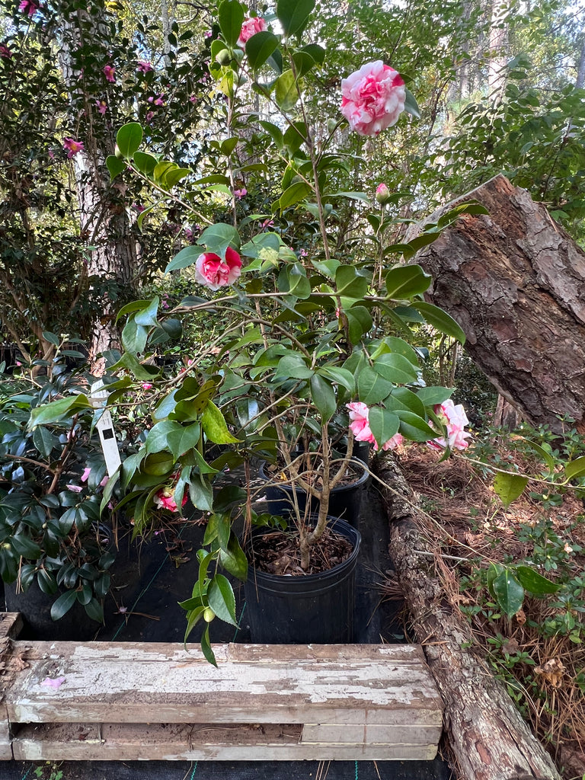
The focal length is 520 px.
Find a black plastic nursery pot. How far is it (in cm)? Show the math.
Position in the image: (303, 599)
Edge pixels: (250, 624), (355, 575)
Span in pixels = √((355 - 250)² + (624 - 575)²) = 116 px
Real span ≈ 26.9 cm
Depth = focal length · real span / span in pixels = 520 · 26.9 / 116 = 120.6 cm
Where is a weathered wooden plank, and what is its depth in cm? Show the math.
Position in the image: (224, 685)
Edge pixels: (14, 682), (433, 685)
Span in pixels = √((433 - 14)² + (685 - 682)²) = 419 px
Real span ≈ 84.8 cm
Depth = focal length · real span / span in pixels = 520 · 84.8 / 419 = 105.2 cm
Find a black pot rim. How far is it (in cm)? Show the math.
Position in the image: (315, 576)
Edge pixels: (248, 573), (360, 543)
Span in pixels = √((360 - 248)² + (573 - 543)²) = 116 px
Real span ≈ 27.5 cm
Depth = focal length · real span / span in pixels = 520 · 27.5 / 116 = 123.3 cm
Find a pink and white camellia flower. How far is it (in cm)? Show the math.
Position in the image: (372, 98)
Edge pixels: (360, 135), (384, 64)
Span in pixels = √((384 - 360)² + (135 - 64)²) = 75 px
Real span ≈ 11.7 cm
Depth = focal length · real span / span in pixels = 520 · 11.7 / 75 = 81.1 cm
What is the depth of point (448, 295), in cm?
152.6
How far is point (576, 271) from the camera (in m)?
1.43
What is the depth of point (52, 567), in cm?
119.8
